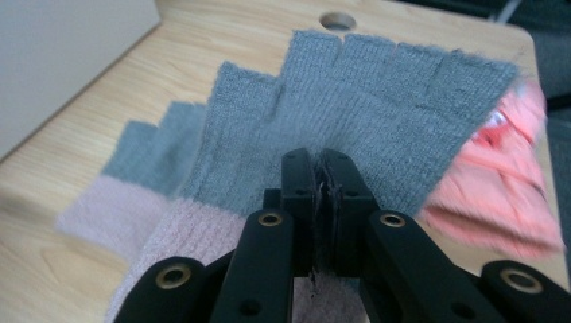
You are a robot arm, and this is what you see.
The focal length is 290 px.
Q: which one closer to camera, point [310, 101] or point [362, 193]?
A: point [362, 193]
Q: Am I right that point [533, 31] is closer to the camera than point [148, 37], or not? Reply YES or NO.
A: NO
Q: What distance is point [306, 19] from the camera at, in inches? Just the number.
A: 15.8
